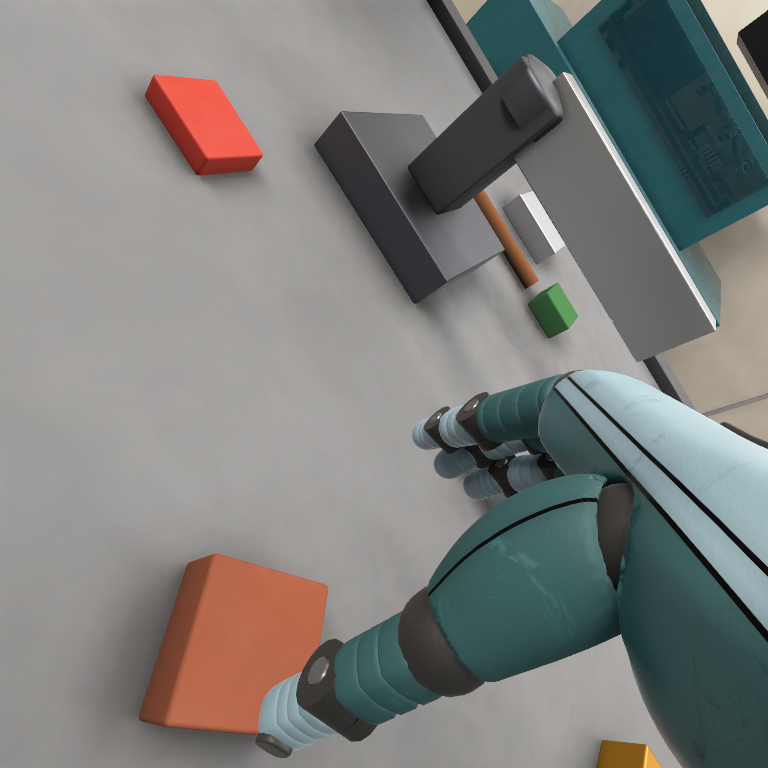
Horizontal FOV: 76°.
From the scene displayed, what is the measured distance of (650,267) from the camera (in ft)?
1.211

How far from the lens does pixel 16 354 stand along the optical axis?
0.684ft

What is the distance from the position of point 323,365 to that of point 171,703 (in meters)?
0.201

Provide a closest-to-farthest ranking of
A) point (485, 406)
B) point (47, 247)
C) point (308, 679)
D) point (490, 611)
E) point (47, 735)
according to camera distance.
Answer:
1. point (490, 611)
2. point (308, 679)
3. point (485, 406)
4. point (47, 735)
5. point (47, 247)

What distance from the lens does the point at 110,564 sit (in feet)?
0.664

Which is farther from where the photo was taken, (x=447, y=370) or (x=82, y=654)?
(x=447, y=370)

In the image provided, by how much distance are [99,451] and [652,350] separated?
0.387 m

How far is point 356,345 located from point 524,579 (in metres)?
0.290

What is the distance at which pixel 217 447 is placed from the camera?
9.98 inches

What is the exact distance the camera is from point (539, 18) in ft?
7.341

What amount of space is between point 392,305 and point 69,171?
0.758 ft

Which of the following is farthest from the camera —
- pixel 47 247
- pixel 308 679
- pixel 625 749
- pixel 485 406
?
pixel 625 749

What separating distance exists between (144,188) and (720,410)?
3.993 m

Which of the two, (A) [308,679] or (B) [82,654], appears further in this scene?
(B) [82,654]

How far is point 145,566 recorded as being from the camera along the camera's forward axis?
21.1 cm

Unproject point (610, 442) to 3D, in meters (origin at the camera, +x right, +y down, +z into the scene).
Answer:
(0.039, 0.010, 0.085)

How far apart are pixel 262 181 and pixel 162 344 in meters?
0.163

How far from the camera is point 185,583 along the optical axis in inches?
8.33

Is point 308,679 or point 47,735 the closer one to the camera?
point 308,679

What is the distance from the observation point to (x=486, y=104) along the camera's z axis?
0.372 meters

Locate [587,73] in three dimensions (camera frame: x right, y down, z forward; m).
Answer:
(0.950, -1.449, 2.282)

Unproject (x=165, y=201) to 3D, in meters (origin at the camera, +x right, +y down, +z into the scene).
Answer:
(-0.130, -0.108, 0.291)

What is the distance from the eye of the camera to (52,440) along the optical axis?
20.5 centimetres
